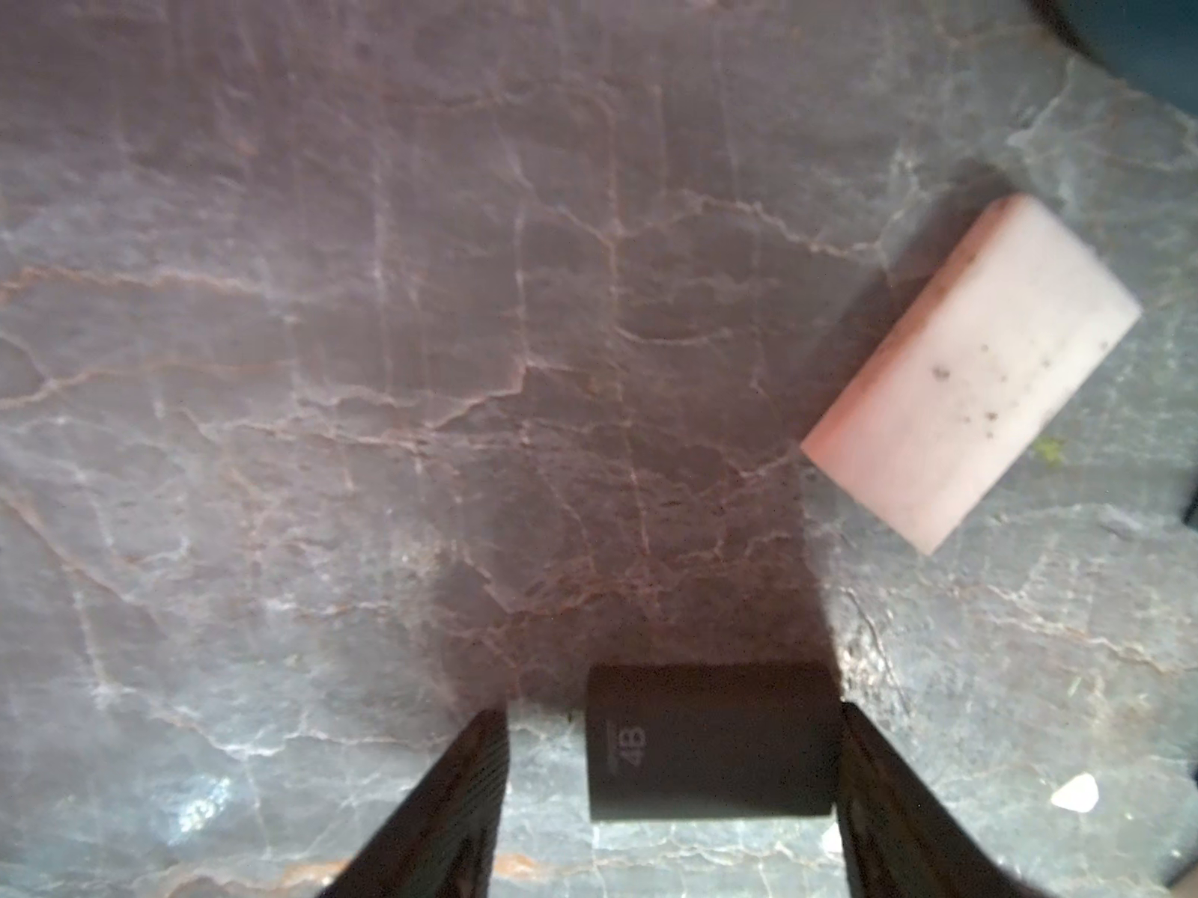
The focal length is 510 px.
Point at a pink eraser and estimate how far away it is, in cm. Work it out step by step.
Location: (1025, 313)
Opposite edges: (905, 314), (1040, 430)
Size in pixels = √((1040 - 905)² + (430 - 314)²) = 178 px
True size ≈ 2.5 cm
Depth = focal length · true size / size in pixels = 510 · 2.5 / 178 = 7.2 cm
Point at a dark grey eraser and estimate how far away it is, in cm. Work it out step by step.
Location: (720, 740)
Opposite edges: (586, 743), (841, 740)
Size in pixels = √((841 - 586)² + (743 - 740)²) = 255 px
True size ≈ 4.4 cm
Depth = focal length · true size / size in pixels = 510 · 4.4 / 255 = 8.8 cm
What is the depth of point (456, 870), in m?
0.08
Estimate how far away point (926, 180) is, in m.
0.07
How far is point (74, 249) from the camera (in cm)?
7.6
